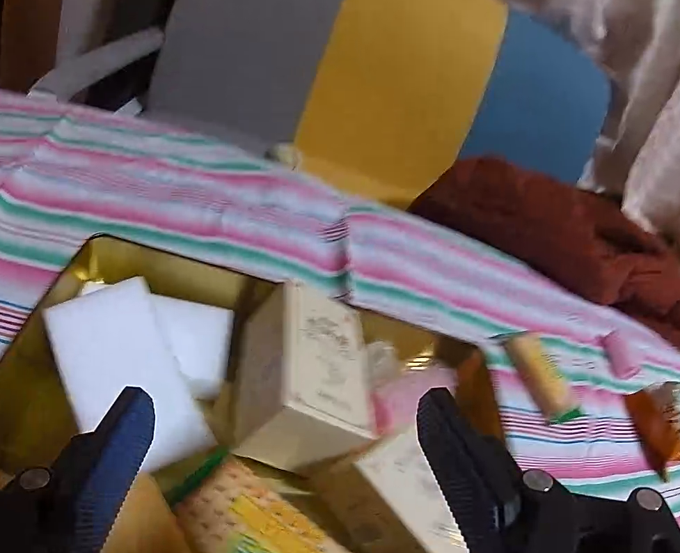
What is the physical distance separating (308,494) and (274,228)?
0.242 m

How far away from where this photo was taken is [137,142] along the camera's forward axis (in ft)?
1.340

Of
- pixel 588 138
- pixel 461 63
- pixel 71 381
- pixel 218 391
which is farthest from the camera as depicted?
pixel 588 138

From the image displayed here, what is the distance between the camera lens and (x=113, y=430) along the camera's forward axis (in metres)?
0.083

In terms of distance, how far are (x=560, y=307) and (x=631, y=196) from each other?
90.4 centimetres

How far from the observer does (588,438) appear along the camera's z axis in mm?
348

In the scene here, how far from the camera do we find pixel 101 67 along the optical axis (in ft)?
2.014

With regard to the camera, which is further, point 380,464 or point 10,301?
point 10,301

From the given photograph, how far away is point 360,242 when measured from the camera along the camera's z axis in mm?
410

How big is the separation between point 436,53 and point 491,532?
3.220ft

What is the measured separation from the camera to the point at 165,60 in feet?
2.762

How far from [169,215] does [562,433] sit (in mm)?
404

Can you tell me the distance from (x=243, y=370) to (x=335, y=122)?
0.806 m

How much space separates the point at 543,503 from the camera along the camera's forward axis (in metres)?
0.068

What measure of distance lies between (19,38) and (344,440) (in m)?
1.302

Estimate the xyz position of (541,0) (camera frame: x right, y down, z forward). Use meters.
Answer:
(0.561, -0.716, 0.869)

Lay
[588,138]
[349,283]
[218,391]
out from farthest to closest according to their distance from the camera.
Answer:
[588,138] → [349,283] → [218,391]

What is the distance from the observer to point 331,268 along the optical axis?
367 mm

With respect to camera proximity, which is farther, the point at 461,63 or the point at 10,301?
the point at 461,63

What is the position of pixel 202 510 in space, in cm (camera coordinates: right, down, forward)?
(-5.8, 10.5, 16.3)

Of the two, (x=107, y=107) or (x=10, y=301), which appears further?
(x=107, y=107)

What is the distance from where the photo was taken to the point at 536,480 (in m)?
0.076

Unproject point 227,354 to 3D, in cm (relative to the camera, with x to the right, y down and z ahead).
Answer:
(-6.3, 4.5, 23.5)
